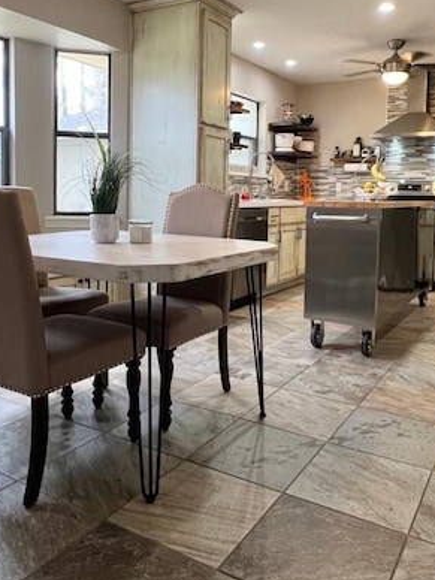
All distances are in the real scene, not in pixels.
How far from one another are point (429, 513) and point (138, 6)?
4.02 metres

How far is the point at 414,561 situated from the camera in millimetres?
1521

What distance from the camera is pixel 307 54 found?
5240 mm

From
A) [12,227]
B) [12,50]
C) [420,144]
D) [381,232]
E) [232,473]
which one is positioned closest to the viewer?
[12,227]

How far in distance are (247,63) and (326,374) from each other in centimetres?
409

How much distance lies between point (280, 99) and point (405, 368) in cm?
439

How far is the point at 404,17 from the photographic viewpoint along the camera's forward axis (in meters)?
4.02

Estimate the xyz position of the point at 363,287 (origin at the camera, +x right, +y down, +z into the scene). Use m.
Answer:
(0.94, -0.04, 3.22)

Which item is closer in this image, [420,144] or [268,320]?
[268,320]

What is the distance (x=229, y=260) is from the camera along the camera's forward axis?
1.85 m

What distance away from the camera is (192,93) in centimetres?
386

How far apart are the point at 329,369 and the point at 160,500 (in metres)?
1.51

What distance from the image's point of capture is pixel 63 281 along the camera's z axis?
379 cm

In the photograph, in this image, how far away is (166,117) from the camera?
13.2 feet

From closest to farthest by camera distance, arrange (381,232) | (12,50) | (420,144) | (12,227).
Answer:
(12,227) → (381,232) → (12,50) → (420,144)

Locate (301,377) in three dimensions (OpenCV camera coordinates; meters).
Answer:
(0.48, 0.46, 2.93)

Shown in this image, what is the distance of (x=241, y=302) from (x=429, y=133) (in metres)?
3.36

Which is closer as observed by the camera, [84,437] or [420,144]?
[84,437]

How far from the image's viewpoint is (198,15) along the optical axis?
372cm

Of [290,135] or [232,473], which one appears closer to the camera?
[232,473]

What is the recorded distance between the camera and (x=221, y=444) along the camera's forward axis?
218 cm

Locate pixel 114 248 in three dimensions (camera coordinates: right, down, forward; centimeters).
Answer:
(-40, -18, 200)

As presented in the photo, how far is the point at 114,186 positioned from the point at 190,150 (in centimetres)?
193
